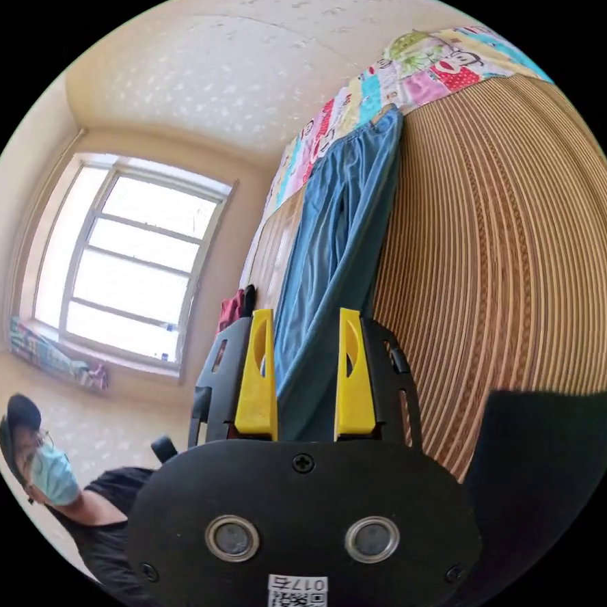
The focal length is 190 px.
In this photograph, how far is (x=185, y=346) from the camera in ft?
5.296

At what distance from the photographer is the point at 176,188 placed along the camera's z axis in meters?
1.625

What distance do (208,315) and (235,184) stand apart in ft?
4.425

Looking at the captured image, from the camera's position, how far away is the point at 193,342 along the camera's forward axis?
165.1cm

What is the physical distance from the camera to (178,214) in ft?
5.542

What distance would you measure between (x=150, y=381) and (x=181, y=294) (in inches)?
36.41

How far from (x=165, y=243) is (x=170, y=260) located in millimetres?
196

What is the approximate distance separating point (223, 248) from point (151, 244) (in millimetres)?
812

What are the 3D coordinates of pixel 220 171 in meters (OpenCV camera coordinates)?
(-0.846, -1.368, 1.606)

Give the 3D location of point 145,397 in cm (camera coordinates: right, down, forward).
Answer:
(-156.8, 89.9, 136.3)

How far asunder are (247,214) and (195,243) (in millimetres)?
622

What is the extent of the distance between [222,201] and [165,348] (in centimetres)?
167.3

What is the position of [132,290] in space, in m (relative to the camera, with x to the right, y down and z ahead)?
(-1.744, -0.158, 1.491)

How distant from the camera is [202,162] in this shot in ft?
4.973

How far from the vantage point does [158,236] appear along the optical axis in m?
1.600

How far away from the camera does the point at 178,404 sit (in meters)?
1.527

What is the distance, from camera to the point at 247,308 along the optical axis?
920 mm

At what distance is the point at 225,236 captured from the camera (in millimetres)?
1733
